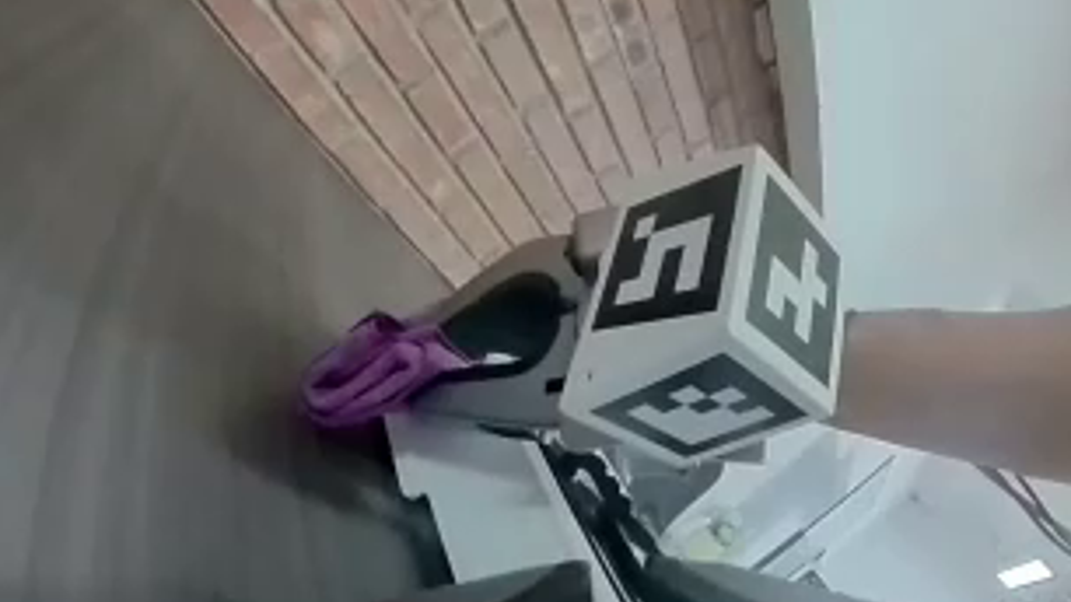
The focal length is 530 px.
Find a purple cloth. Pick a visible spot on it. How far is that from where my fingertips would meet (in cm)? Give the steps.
Where the fingertips would meet: pixel (651, 549), depth ≈ 11.0 cm
Purple cloth: pixel (383, 365), depth ≈ 23.6 cm
Ahead = object depth - fingertip depth = 23.6 - 11.0 = 12.6 cm
Right of the fingertips ≈ -11.7 cm
Down from the fingertips ≈ -2.5 cm
Straight-line distance = √(ahead² + right² + down²) = √(12.6² + (-11.7)² + (-2.5)²) = 17.4 cm
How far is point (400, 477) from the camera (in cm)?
28.6
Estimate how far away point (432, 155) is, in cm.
69.4
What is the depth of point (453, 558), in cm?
24.3
